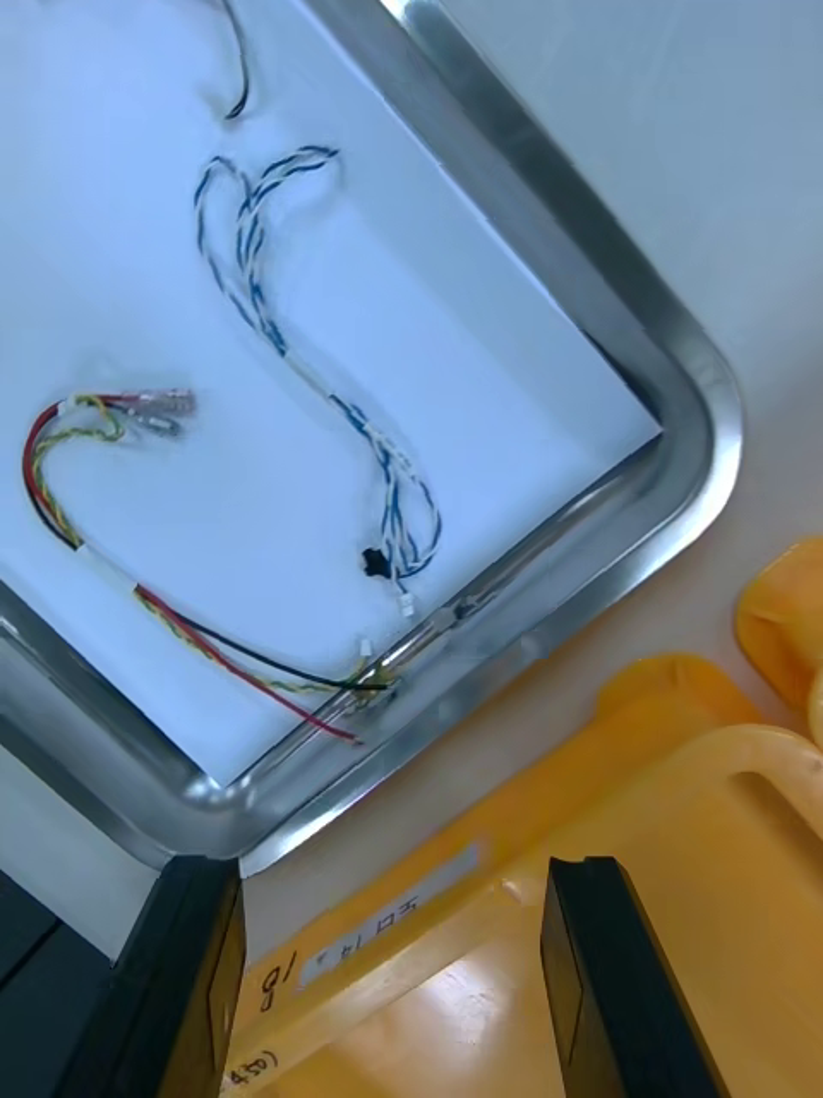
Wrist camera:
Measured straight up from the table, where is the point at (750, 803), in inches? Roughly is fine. 0
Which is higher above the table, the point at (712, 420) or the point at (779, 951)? point at (712, 420)
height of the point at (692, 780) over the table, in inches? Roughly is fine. 3
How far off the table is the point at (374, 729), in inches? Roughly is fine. 1
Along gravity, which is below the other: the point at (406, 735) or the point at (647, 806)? point at (406, 735)
